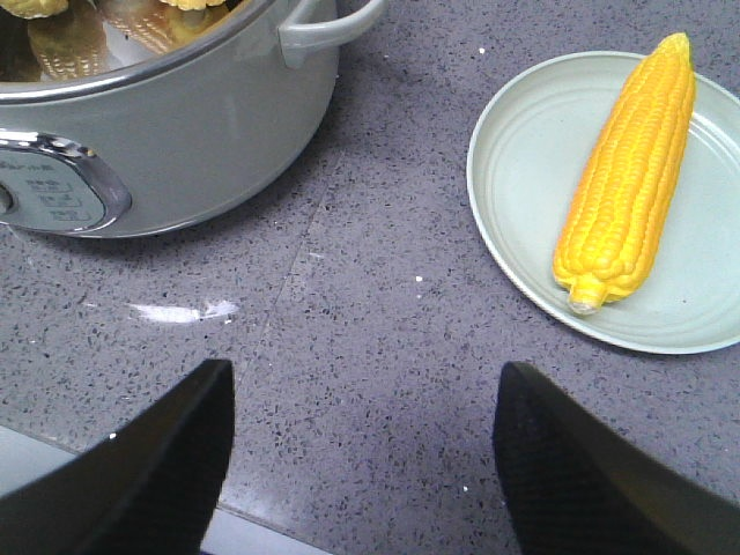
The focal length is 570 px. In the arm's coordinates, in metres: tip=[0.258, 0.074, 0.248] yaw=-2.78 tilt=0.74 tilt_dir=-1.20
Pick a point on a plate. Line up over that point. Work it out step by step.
Plate: at (533, 139)
Going straight down, the gripper lands at: (363, 450)
Gap right in the picture ≈ 0.105 m
Gap up in the picture ≈ 0.190 m
Picture right, in the arm's axes = (cos(yaw), sin(yaw)) = (cos(-2.78), sin(-2.78)) = (-0.935, -0.354)
Picture up, in the arm's axes = (-sin(yaw), cos(yaw)) = (0.354, -0.935)
Move = gap right * picture right + gap up * picture up = 0.105 * (-0.935, -0.354) + 0.190 * (0.354, -0.935) = (-0.031, -0.215) m
New position = tip + move = (0.258, 0.074) + (-0.031, -0.215) = (0.227, -0.141) m
Length of the move = sqrt((-0.031)^2 + (-0.215)^2) = 0.217 m
Already lined up (within 0.02 m)? 0.217 >= 0.02, so no
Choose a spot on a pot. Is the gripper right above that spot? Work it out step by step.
Pot: at (142, 145)
Going straight down, the gripper lands at: (363, 450)
Gap right in the picture ≈ -0.098 m
Gap up in the picture ≈ 0.118 m
Picture right, in the arm's axes = (cos(yaw), sin(yaw)) = (cos(-2.78), sin(-2.78)) = (-0.935, -0.354)
Picture up, in the arm's axes = (-sin(yaw), cos(yaw)) = (0.354, -0.935)
Move = gap right * picture right + gap up * picture up = -0.098 * (-0.935, -0.354) + 0.118 * (0.354, -0.935) = (0.133, -0.076) m
New position = tip + move = (0.258, 0.074) + (0.133, -0.076) = (0.391, -0.002) m
Length of the move = sqrt(0.133^2 + (-0.076)^2) = 0.153 m
Lined up (within 0.02 m)? 0.153 >= 0.02, so no
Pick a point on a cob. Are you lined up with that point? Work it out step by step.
Cob: at (607, 243)
Going straight down, the gripper lands at: (363, 450)
Gap right in the picture ≈ 0.122 m
Gap up in the picture ≈ 0.099 m
Picture right, in the arm's axes = (cos(yaw), sin(yaw)) = (cos(-2.78), sin(-2.78)) = (-0.935, -0.354)
Picture up, in the arm's axes = (-sin(yaw), cos(yaw)) = (0.354, -0.935)
Move = gap right * picture right + gap up * picture up = 0.122 * (-0.935, -0.354) + 0.099 * (0.354, -0.935) = (-0.079, -0.136) m
New position = tip + move = (0.258, 0.074) + (-0.079, -0.136) = (0.179, -0.062) m
Length of the move = sqrt((-0.079)^2 + (-0.136)^2) = 0.157 m
Lined up (within 0.02 m)? 0.157 >= 0.02, so no
